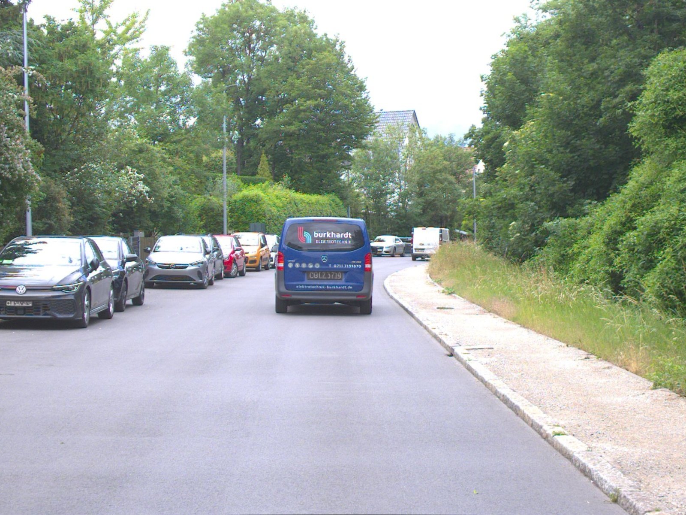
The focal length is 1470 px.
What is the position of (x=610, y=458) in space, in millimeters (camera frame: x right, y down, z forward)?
(1807, 1349, 9942)

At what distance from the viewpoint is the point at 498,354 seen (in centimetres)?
1871

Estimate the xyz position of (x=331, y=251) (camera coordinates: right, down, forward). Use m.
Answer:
(-0.21, -0.10, 26.97)

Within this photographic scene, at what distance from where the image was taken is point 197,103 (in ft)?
206

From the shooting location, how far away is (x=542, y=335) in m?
22.2

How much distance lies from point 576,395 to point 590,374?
6.40 feet

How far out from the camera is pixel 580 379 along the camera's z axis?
50.5 ft

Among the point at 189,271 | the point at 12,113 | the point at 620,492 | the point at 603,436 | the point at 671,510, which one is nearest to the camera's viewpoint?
the point at 671,510

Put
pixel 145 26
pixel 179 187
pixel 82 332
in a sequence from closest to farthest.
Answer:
pixel 82 332 < pixel 179 187 < pixel 145 26

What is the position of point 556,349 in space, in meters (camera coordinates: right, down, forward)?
(2.79, 1.19, 19.24)

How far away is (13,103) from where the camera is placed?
1118 inches

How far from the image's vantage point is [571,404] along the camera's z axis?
43.3 ft

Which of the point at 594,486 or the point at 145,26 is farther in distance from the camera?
the point at 145,26

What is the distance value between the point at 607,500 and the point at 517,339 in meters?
12.8

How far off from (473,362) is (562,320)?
4266 mm

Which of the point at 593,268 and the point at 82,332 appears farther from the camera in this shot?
the point at 593,268

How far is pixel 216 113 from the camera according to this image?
205 feet

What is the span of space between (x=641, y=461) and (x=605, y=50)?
30428 millimetres

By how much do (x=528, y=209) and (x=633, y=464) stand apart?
106 ft

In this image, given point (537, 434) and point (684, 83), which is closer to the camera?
point (537, 434)

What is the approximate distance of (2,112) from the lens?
27.1m

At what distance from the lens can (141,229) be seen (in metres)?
53.0

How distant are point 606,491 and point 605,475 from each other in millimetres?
228
